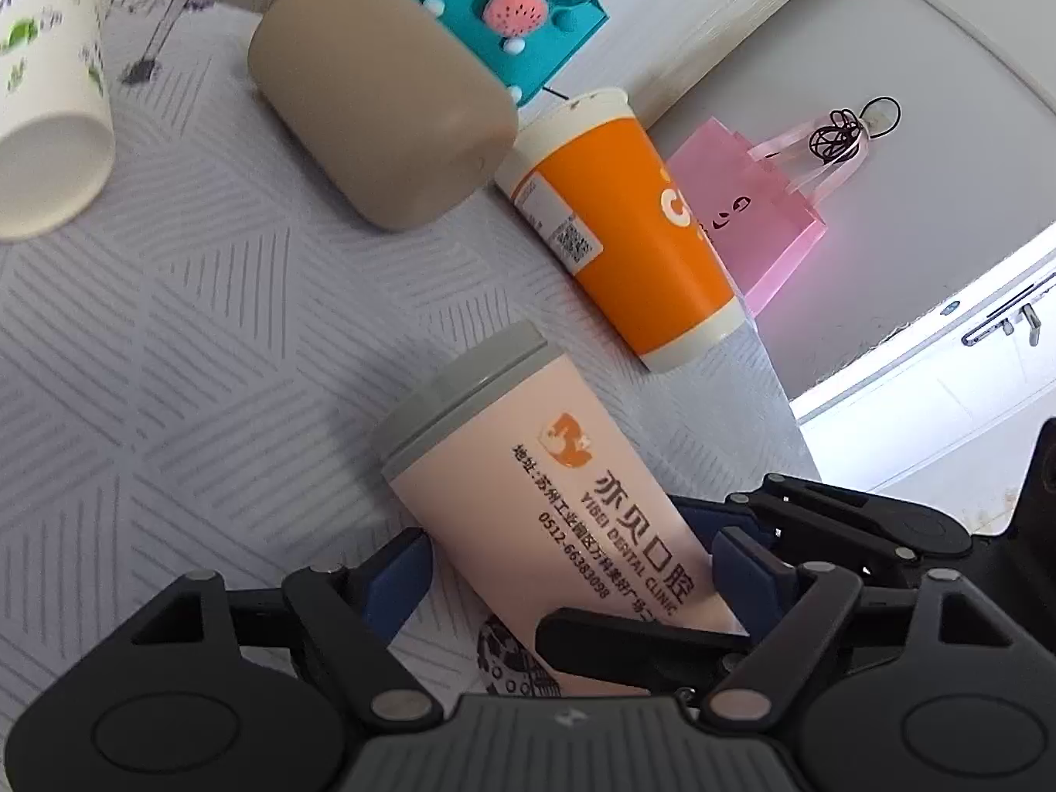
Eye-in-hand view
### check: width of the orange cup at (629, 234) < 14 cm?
Yes.

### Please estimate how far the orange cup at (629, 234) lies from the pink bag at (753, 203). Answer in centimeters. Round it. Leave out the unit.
71

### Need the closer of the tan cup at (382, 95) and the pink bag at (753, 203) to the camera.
tan cup

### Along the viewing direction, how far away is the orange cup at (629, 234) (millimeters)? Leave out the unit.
261

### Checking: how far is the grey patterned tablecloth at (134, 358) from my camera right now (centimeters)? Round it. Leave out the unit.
13

